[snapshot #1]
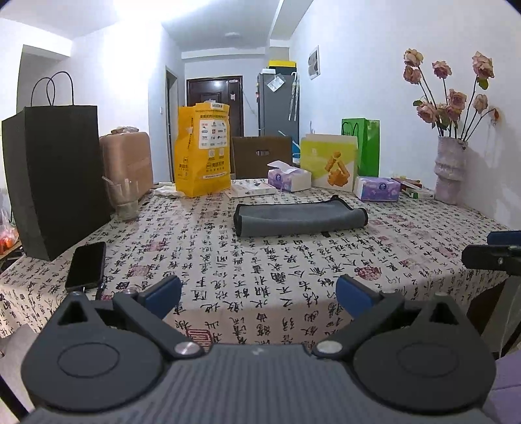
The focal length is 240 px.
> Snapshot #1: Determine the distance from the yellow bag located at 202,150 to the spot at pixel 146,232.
The segment joining the yellow bag located at 202,150 and the spot at pixel 146,232 has a length of 0.343 metres.
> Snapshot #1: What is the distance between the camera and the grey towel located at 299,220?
In camera coordinates, the grey towel located at 299,220 has a depth of 0.501 metres.
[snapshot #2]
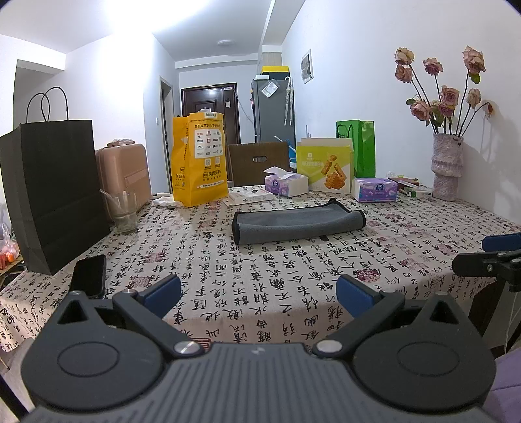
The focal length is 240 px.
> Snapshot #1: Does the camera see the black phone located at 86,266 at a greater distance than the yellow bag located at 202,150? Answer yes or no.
No.
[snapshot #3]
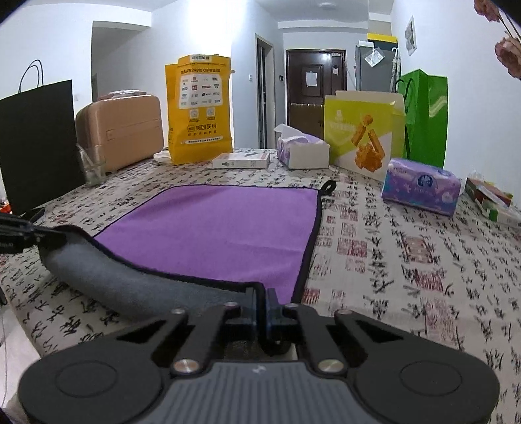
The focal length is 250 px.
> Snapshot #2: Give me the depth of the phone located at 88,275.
The phone located at 88,275 sits 0.365 metres from the camera.
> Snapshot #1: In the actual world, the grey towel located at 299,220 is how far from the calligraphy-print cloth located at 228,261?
distance from the grey towel located at 299,220 to the calligraphy-print cloth located at 228,261 is roughly 0.180 metres
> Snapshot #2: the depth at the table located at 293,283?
The table located at 293,283 has a depth from the camera of 0.355 metres.
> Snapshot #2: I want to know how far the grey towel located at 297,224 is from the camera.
The picture puts the grey towel located at 297,224 at a depth of 0.547 metres.
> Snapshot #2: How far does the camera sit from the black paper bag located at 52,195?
The camera is separated from the black paper bag located at 52,195 by 0.380 metres.
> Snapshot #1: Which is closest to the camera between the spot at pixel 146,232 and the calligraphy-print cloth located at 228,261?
In the depth comparison of the spot at pixel 146,232 and the calligraphy-print cloth located at 228,261, the closer one is the calligraphy-print cloth located at 228,261.
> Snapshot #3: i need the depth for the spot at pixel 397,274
Along the camera's viewing axis, the spot at pixel 397,274 is 0.210 metres out.
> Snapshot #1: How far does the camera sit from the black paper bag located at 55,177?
The estimated depth of the black paper bag located at 55,177 from the camera is 0.381 metres.
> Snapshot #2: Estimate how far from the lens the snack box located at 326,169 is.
The range from the camera to the snack box located at 326,169 is 0.839 metres.
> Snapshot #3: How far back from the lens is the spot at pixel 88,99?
The camera's distance to the spot at pixel 88,99 comes out to 2.193 metres.
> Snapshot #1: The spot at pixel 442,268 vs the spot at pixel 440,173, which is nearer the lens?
Of the spot at pixel 442,268 and the spot at pixel 440,173, the camera is closer to the spot at pixel 442,268.
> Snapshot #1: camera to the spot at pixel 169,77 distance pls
From where the picture was taken, the spot at pixel 169,77 is about 3.506 metres away.
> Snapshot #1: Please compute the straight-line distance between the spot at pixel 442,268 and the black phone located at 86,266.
Straight-line distance, the spot at pixel 442,268 to the black phone located at 86,266: 0.639 metres.
